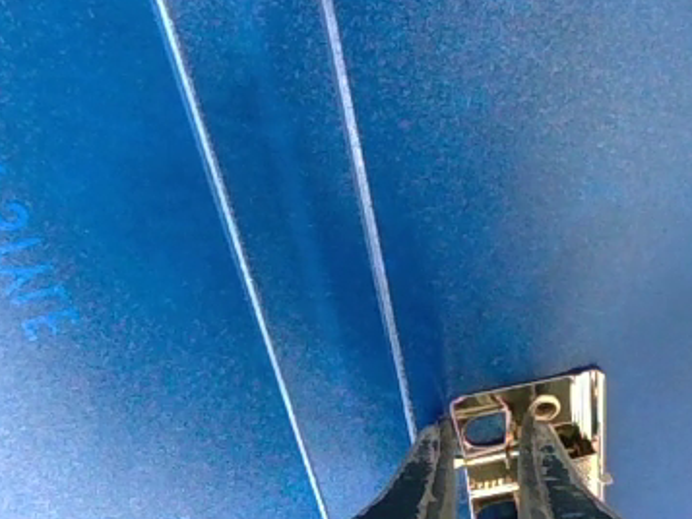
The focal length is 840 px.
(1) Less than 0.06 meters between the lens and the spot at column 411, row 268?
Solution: no
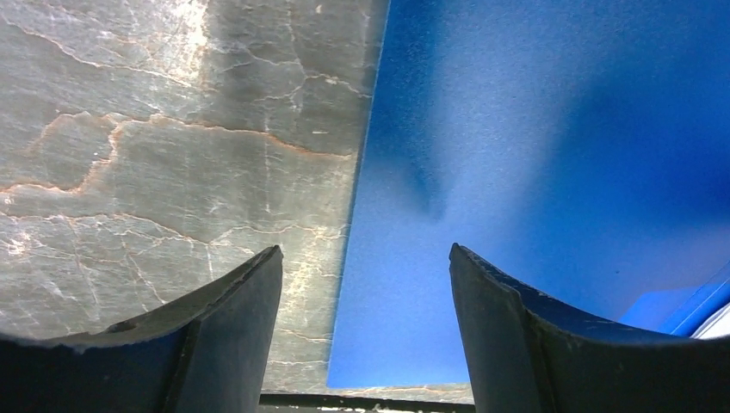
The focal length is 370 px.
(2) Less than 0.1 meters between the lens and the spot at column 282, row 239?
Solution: no
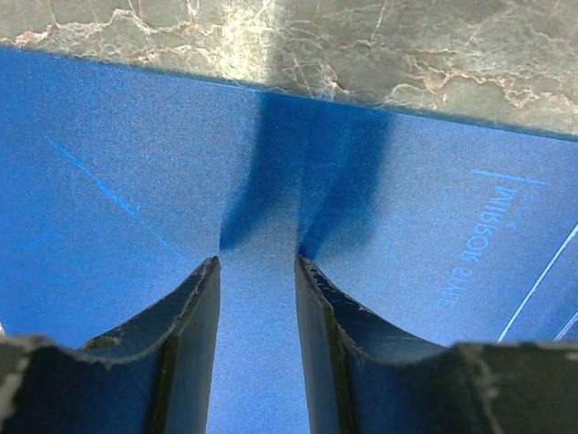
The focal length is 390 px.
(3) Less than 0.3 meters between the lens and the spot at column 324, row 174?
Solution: yes
